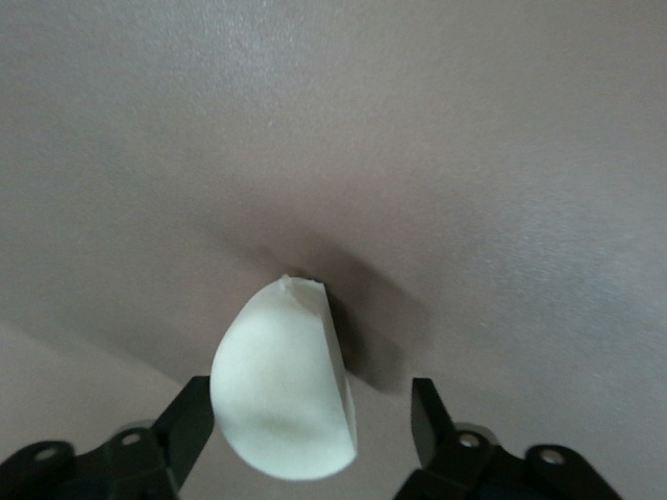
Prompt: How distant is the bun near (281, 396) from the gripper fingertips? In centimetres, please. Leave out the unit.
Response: 4.8

